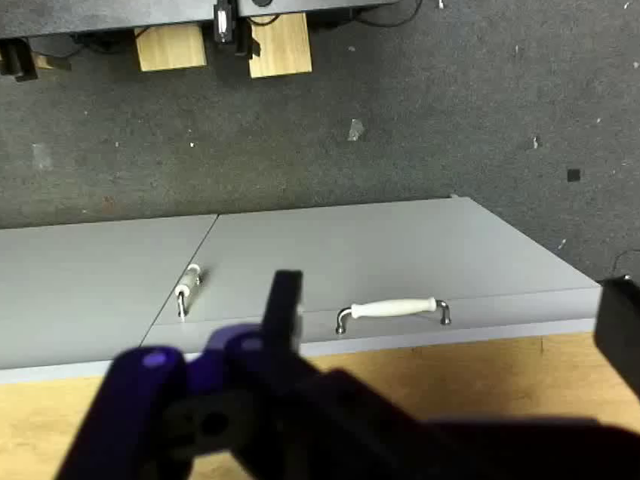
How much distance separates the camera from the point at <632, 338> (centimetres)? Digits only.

13.8

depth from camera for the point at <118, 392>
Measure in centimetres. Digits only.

9.9

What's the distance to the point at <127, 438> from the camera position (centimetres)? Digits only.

8.7

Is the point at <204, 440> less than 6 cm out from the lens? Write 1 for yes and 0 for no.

0

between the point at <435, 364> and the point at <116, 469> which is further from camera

point at <435, 364>

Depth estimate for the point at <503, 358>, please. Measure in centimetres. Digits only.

56.1

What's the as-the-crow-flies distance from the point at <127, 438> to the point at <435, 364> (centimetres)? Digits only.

50.6

